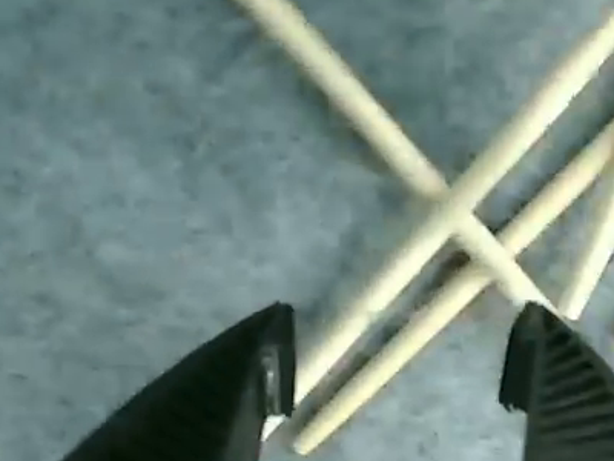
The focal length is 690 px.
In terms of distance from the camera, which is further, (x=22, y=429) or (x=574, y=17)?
(x=22, y=429)

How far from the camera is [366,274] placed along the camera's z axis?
0.460ft

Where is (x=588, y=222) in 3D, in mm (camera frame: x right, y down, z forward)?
(57, -2, 137)

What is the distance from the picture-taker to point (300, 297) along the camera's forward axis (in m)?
0.141

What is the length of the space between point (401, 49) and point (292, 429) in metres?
0.082

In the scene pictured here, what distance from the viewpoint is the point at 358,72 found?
0.129 meters

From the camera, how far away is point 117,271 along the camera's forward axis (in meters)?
0.139

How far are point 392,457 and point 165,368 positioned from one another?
0.173ft

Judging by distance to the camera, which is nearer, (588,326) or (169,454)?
(169,454)

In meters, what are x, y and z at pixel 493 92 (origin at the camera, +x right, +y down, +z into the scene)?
(0.036, -0.026, 0.130)

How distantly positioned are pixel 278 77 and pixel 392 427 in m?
0.078

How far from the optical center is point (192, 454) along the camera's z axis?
0.093 meters

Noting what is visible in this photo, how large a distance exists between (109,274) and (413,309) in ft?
0.201

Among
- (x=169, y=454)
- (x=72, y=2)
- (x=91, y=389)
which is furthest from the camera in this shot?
(x=91, y=389)

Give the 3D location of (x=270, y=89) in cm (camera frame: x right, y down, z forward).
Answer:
(-0.7, -2.6, 12.9)

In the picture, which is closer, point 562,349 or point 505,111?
point 562,349

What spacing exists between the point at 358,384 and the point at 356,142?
0.169ft

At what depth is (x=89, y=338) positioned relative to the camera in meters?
0.143

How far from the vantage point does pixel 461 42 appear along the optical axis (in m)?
0.127

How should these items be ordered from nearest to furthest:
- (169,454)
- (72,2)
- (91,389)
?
(169,454) < (72,2) < (91,389)

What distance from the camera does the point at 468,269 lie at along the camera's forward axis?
5.46 inches

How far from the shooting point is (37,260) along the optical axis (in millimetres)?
138

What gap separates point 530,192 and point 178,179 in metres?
0.069
